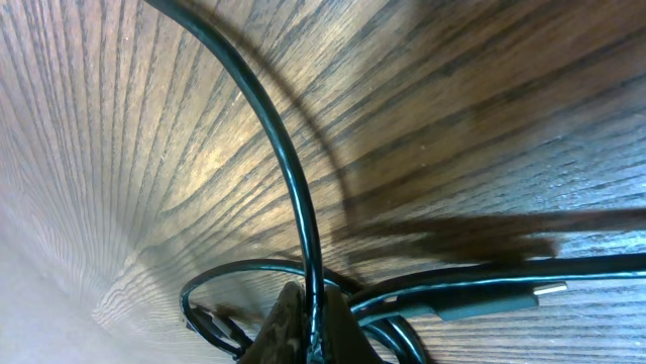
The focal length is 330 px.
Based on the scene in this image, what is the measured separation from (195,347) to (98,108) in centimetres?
28.7

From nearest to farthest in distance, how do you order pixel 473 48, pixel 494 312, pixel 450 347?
pixel 473 48
pixel 494 312
pixel 450 347

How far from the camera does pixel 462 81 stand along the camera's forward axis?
6.4 cm

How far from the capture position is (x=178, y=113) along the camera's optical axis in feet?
0.388

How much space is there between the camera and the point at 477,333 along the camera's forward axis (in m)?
0.105

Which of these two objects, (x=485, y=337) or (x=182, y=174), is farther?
(x=182, y=174)

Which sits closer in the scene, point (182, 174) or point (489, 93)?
point (489, 93)

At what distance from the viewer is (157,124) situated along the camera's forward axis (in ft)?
0.424

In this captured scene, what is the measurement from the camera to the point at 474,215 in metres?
0.080

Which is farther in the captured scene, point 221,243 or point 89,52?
point 221,243

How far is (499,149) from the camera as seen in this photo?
0.224 ft

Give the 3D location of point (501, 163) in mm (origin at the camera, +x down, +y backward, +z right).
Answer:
(-4, -70, 39)

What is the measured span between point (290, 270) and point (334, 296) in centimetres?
5.8

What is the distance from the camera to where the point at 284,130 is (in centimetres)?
8.7

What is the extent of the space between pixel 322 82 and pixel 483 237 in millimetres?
56

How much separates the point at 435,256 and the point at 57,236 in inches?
17.91

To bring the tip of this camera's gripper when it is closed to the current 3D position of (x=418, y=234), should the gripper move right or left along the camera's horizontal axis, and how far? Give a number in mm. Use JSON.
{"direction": "right", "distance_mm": 28}

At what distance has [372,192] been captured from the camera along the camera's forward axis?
93mm

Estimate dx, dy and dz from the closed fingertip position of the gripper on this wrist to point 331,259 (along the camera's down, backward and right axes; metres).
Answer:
(-0.005, -0.027, 0.004)

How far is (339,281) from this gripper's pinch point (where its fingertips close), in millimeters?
33

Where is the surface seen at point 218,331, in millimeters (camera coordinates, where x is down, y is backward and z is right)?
(107, -232, -72)

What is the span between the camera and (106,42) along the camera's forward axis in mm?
116

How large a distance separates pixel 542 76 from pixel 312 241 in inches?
2.46

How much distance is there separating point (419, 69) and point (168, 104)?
9.1 centimetres

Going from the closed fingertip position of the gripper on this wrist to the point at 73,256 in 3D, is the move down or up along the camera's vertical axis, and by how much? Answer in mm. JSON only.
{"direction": "down", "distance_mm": 61}

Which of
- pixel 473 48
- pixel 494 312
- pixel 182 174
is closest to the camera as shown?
pixel 473 48

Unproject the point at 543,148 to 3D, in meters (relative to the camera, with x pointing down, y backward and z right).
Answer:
(-0.006, -0.064, 0.044)
